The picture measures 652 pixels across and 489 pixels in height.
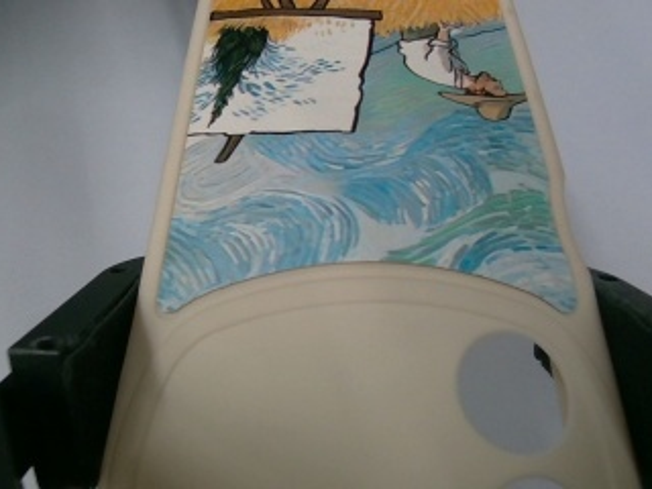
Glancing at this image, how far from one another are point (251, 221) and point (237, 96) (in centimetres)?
2.9

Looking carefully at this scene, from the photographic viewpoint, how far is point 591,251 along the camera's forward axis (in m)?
0.18

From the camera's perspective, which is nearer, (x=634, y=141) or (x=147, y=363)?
(x=147, y=363)

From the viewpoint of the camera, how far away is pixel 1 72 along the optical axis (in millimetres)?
233

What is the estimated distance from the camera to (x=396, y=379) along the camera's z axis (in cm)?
6.4

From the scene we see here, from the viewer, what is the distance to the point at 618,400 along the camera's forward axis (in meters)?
0.07

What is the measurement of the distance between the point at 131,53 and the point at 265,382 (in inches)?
9.07

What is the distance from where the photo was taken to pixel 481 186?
0.08 m

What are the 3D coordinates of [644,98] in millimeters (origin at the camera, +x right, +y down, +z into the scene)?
(146, -67, 208)

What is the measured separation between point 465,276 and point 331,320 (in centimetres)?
2.3

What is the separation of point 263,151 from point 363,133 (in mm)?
19

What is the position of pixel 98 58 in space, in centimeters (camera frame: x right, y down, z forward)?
(-12.3, -10.1, 23.4)

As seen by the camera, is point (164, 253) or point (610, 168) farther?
point (610, 168)

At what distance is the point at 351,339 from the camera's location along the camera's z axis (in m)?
0.07

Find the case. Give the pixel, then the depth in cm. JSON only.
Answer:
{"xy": [357, 306], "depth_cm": 6.9}

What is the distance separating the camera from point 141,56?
0.764 ft

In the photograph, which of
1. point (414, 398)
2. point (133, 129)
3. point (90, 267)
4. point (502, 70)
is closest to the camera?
point (414, 398)

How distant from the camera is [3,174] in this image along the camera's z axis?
20.8cm
